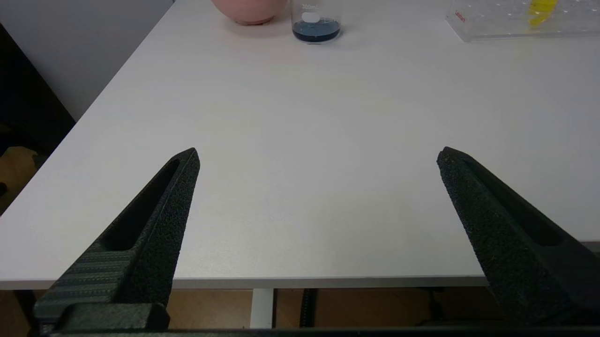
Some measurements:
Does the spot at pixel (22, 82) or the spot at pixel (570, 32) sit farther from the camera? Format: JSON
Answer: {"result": "spot at pixel (22, 82)"}
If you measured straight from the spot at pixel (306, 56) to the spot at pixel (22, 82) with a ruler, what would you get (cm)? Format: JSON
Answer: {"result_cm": 77.7}
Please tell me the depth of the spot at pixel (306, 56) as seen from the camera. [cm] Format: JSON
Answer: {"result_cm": 42.5}
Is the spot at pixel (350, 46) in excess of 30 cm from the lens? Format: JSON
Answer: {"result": true}
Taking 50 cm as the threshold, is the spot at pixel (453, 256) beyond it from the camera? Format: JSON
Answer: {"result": false}
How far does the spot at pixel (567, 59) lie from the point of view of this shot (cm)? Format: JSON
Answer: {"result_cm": 38.1}
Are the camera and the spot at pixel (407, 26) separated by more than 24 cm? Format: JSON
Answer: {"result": true}
